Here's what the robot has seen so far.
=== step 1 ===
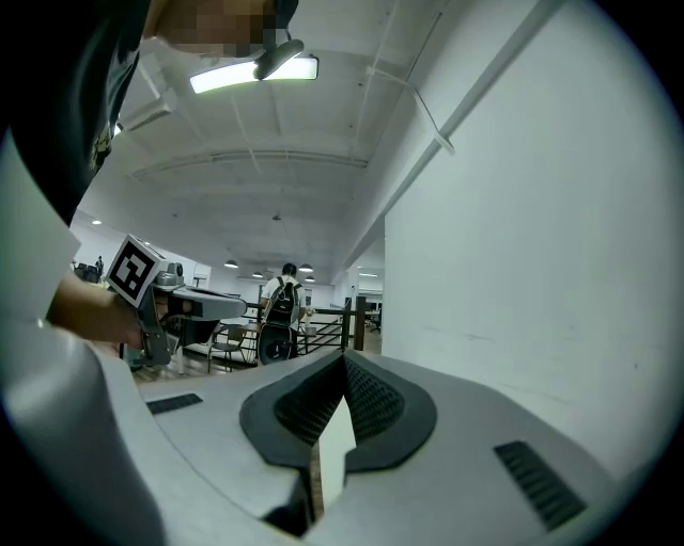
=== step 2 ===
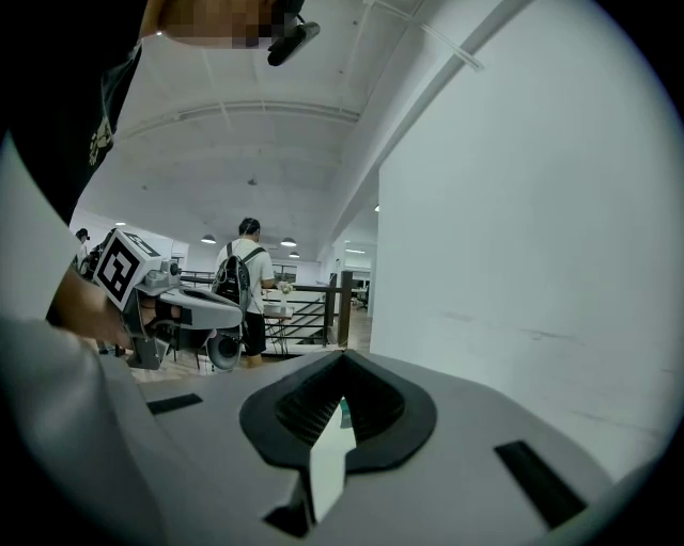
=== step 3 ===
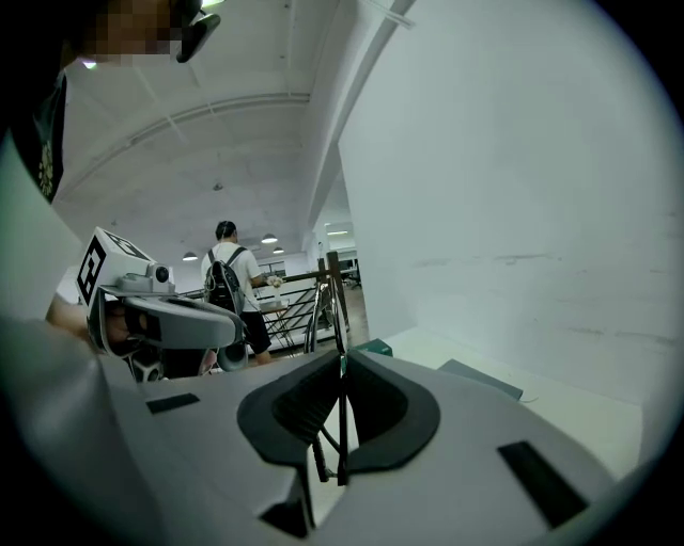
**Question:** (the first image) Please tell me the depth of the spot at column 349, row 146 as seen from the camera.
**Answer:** 219 cm.

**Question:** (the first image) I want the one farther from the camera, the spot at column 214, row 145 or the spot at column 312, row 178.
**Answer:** The spot at column 312, row 178.

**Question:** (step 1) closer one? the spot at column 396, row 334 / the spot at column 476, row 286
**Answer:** The spot at column 476, row 286.

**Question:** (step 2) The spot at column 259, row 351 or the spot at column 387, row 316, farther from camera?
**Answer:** The spot at column 259, row 351.

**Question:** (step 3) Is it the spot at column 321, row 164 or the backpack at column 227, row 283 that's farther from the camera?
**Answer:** The spot at column 321, row 164.

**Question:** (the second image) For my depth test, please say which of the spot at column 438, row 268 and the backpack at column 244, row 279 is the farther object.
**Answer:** The backpack at column 244, row 279.

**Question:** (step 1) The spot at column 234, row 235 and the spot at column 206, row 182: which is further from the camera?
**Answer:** The spot at column 234, row 235.

